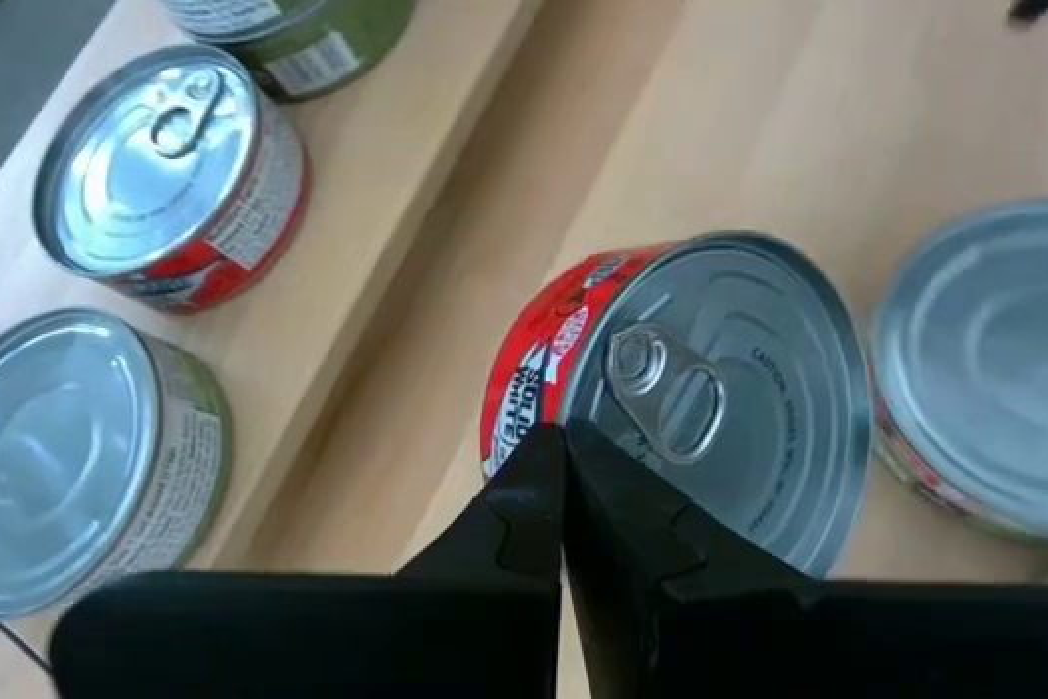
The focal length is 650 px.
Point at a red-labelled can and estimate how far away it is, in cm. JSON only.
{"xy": [171, 199], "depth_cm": 19.5}
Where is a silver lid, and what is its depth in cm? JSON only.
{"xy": [999, 312], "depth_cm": 16.3}
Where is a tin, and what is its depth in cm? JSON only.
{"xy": [74, 457], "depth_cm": 16.9}
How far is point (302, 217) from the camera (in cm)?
21.8
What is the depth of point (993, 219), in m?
0.170
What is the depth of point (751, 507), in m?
0.131
